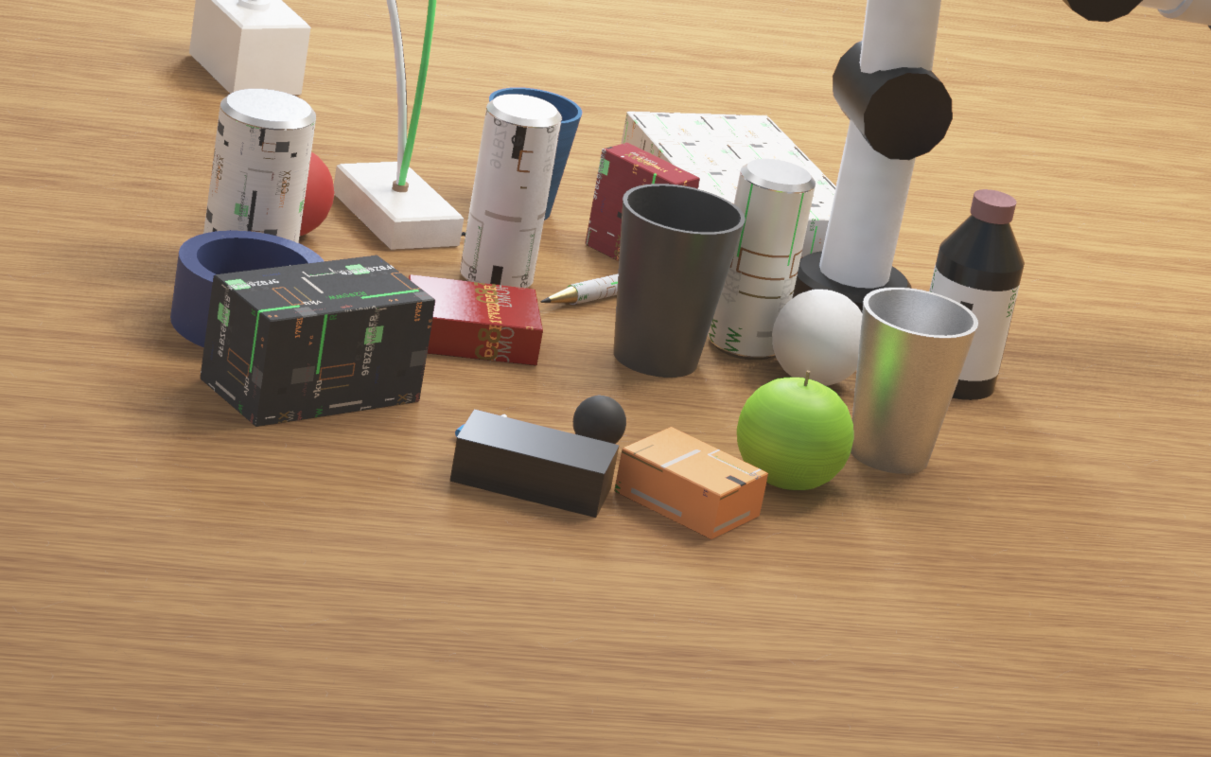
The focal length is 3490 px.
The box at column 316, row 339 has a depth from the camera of two hundred twenty-one centimetres.
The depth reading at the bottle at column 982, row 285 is two hundred forty centimetres.
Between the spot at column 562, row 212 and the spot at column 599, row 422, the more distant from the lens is the spot at column 562, row 212.
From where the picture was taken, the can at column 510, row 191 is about two hundred forty-three centimetres away.
